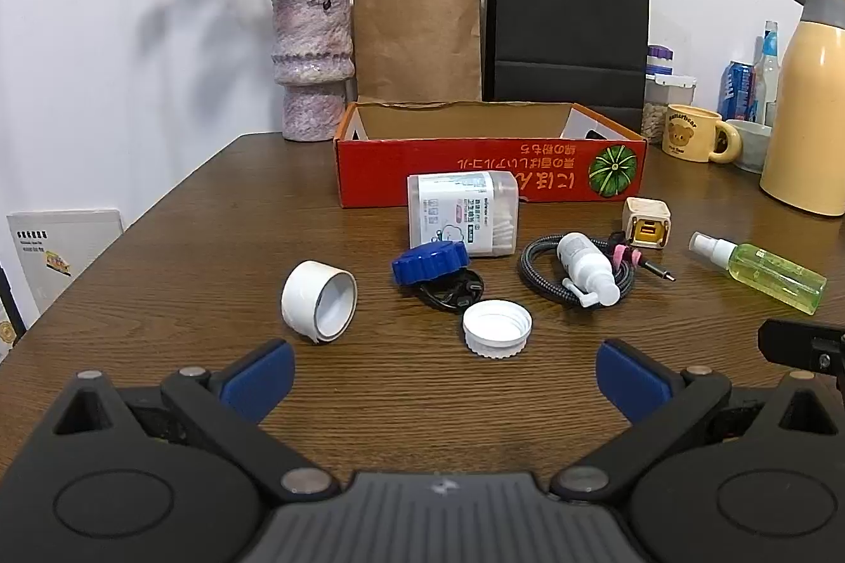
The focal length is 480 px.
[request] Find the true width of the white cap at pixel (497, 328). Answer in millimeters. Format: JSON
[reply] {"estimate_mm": 41}
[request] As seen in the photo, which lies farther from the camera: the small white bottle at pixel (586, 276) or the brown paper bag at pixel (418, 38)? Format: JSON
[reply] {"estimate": "brown paper bag"}
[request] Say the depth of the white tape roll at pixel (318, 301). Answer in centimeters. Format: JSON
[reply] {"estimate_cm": 26.3}
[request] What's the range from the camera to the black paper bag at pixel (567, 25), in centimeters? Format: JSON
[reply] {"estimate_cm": 68.2}
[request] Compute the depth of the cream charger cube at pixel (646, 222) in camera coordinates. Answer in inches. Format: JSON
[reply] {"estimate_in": 15.7}
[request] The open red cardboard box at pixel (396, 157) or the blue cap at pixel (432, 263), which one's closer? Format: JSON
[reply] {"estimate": "blue cap"}
